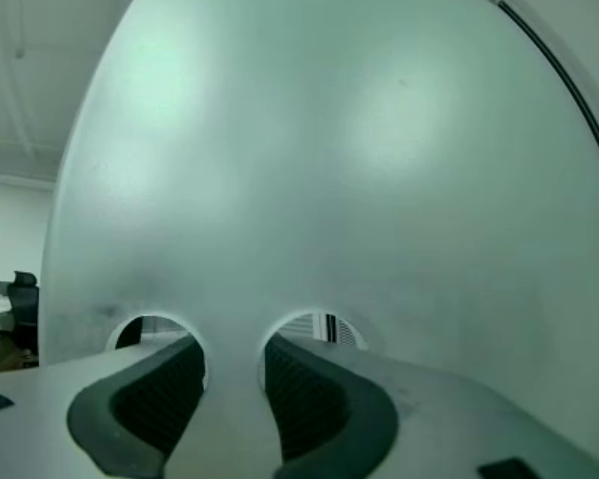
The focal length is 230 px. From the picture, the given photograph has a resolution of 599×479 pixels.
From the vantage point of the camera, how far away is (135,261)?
0.094m

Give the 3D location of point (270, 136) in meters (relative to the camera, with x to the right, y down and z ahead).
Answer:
(-0.014, -0.055, 0.114)

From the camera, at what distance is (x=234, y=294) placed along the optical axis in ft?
0.352

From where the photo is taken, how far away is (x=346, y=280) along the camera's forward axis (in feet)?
0.405

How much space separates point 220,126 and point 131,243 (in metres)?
0.079

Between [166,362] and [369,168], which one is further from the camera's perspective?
[369,168]

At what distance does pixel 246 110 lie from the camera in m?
0.110

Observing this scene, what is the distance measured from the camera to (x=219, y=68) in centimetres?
10.7

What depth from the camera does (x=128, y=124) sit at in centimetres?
9.2

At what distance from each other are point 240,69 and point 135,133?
7.3 cm

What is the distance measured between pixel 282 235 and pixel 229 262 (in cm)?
2.9

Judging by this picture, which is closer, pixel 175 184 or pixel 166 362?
pixel 166 362

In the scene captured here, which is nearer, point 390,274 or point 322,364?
point 322,364

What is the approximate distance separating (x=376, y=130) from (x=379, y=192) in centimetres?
3.8

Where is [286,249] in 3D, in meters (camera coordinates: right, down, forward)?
(-0.006, 0.005, 0.115)

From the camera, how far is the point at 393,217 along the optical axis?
132mm

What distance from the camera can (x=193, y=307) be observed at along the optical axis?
4.03 inches

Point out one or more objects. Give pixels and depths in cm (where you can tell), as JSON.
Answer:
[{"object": "glass strip", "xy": [231, 434]}, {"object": "door", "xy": [348, 133], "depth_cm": 12.6}]
